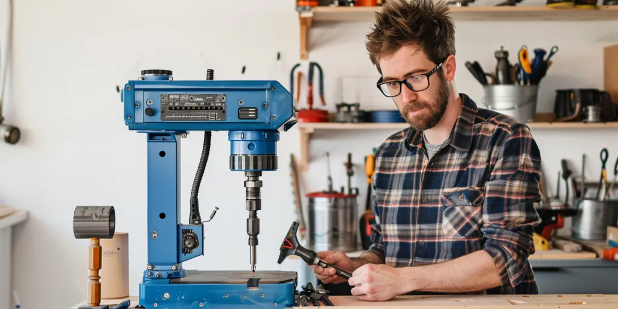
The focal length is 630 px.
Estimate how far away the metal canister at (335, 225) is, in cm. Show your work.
Opposite edges: (332, 191), (332, 250)
Real span across the view ≈ 29.9 cm
Span in the image = 250 - 191 = 59 px
Distance = focal length · real span / span in the image = 630 · 29.9 / 59 = 319.3 cm
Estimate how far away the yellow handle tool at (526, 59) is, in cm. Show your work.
Opposite edges: (522, 45), (530, 74)
Real span across the view ≈ 14.8 cm
Span in the image = √((530 - 522)² + (74 - 45)²) = 30 px
Distance = focal length · real span / span in the image = 630 · 14.8 / 30 = 310.8 cm
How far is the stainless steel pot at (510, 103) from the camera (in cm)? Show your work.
Opposite edges: (481, 100), (537, 100)
Real span across the view ≈ 28.0 cm
Span in the image = 537 - 481 = 56 px
Distance = focal length · real span / span in the image = 630 · 28.0 / 56 = 315.0 cm
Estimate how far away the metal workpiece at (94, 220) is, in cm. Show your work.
Opposite edges: (72, 222), (115, 222)
Real span across the view ≈ 9.8 cm
Span in the image = 115 - 72 = 43 px
Distance = focal length · real span / span in the image = 630 · 9.8 / 43 = 143.6 cm
